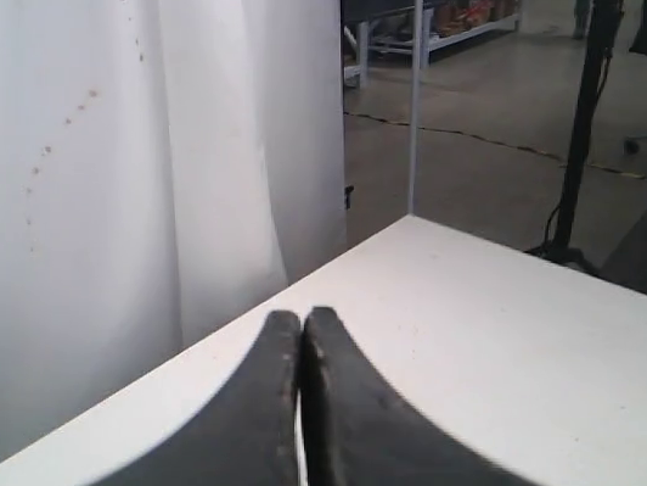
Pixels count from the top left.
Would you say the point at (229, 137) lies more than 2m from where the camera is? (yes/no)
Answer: no
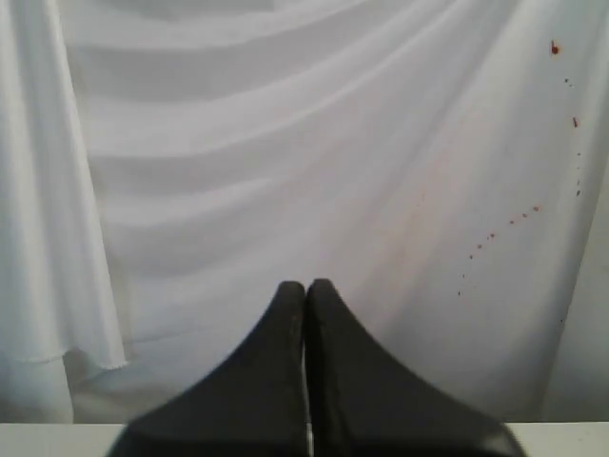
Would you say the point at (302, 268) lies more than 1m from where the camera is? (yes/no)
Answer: no
